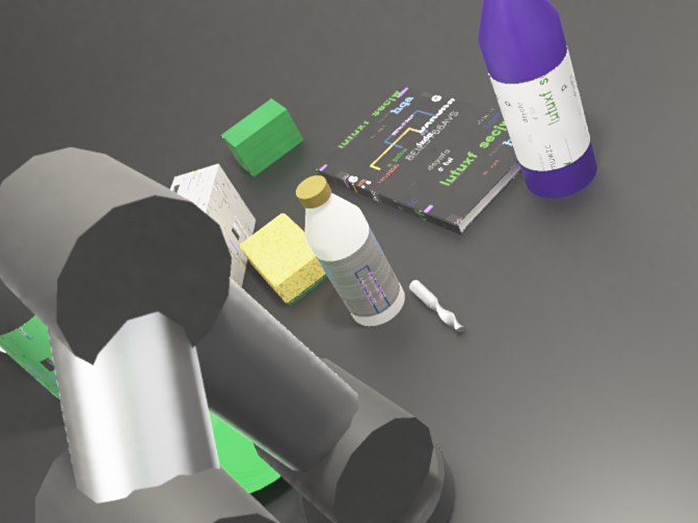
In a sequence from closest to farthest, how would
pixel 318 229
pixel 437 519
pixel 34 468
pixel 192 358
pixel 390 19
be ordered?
pixel 192 358, pixel 437 519, pixel 318 229, pixel 34 468, pixel 390 19

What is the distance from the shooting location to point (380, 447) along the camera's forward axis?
0.575m

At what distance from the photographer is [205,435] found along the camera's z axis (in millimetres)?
424

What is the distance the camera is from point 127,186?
406mm

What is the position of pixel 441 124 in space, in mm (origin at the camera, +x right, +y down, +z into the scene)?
(114, -168, 991)

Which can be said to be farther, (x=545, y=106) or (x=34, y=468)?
(x=34, y=468)

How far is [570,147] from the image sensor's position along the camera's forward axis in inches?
31.72

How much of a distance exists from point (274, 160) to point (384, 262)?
0.367 m

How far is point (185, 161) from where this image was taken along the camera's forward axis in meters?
1.207

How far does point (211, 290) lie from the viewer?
43.4cm

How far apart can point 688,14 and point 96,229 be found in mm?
839

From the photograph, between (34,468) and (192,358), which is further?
(34,468)

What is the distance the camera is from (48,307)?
38.9 centimetres

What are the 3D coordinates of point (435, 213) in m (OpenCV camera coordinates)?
(0.095, -0.053, 0.885)

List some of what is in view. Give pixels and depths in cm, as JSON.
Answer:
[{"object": "block", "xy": [263, 137], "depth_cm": 108.5}, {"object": "bottle", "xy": [349, 254], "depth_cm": 75.9}, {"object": "book", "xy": [427, 158], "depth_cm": 95.7}]

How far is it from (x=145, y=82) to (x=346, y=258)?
0.845 m

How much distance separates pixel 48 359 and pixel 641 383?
57.2 cm

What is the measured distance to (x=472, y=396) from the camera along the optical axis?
2.370 feet
